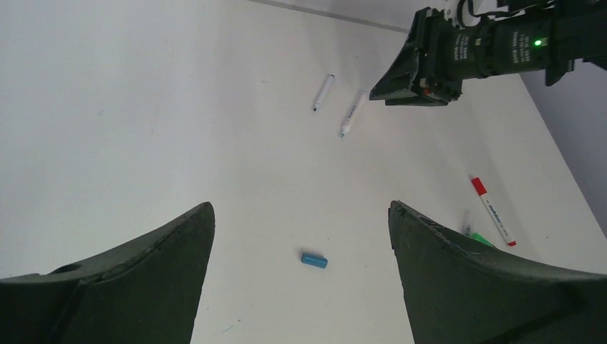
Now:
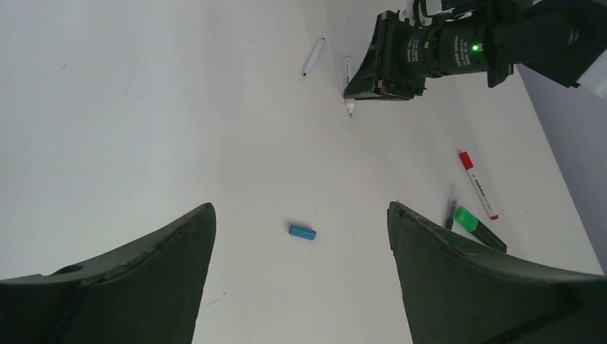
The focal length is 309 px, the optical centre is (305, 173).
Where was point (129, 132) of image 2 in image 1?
[154, 169]
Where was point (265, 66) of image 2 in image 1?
[277, 103]
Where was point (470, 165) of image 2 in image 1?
[483, 191]
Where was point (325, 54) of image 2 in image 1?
[334, 89]
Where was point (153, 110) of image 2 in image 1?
[176, 147]
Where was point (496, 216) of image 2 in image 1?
[514, 243]
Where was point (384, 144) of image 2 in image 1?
[394, 172]
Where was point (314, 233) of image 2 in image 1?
[326, 261]
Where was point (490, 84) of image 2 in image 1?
moved
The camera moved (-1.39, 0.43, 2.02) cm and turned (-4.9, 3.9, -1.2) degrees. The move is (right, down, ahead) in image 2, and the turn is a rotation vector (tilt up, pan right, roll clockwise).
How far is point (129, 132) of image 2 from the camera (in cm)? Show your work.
Match in image 1: (154, 169)
Lens distortion: small
With the camera's turn undone = (154, 169) rotated by (4.9, -3.9, 1.2) degrees = (127, 138)
Shift in y = 138 − 132 = 6 px, too small to triangulate
Depth ≈ 32.6 cm
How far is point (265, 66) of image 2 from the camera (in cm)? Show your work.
Match in image 1: (277, 103)
Lens distortion: small
With the camera's turn undone = (277, 103) rotated by (4.9, -3.9, 1.2) degrees = (257, 73)
Shift in x = 257 − 265 = -8 px, too small to triangulate
Depth ≈ 42.8 cm
